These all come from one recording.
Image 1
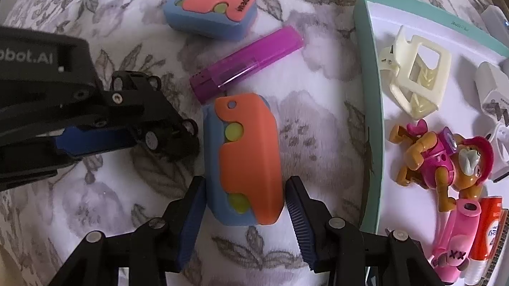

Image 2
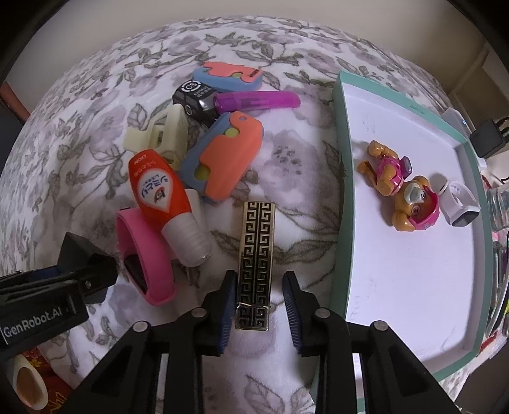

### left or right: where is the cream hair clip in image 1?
right

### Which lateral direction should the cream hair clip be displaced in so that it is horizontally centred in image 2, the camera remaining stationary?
right

